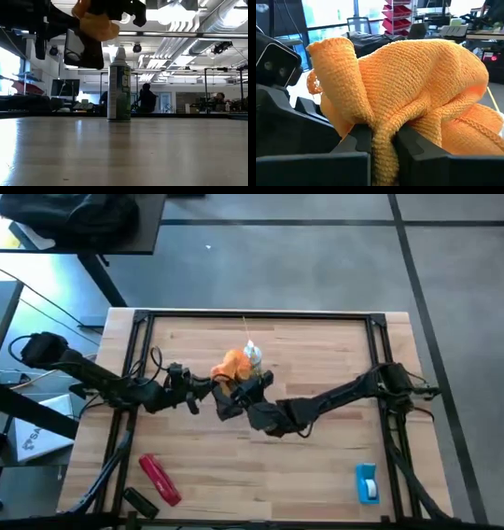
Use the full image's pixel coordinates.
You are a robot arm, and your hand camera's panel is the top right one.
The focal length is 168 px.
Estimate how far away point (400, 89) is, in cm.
8.5
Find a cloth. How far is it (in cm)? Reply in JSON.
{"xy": [383, 135], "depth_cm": 7.9}
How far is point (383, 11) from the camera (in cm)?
393.7
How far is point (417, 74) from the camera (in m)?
0.087
